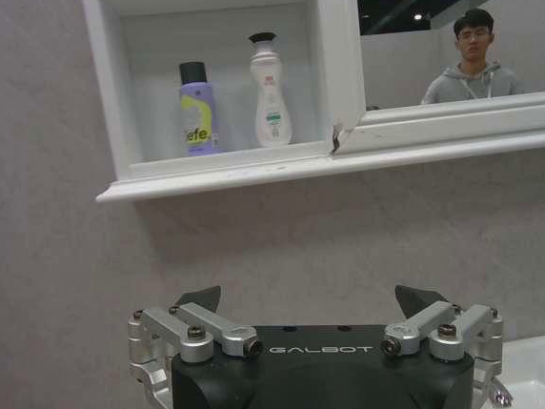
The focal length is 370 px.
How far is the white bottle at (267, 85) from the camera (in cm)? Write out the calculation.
Actual size ≈ 5.6 cm
Opposite edges: (261, 32), (275, 145)
Size in pixels = √((275 − 261)² + (145 − 32)²) = 114 px
Depth = focal length × actual size / size in pixels = 370 × 5.6 / 114 = 18.2 cm
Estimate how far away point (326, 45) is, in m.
0.174
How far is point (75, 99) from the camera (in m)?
0.201
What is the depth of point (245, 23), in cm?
20.1
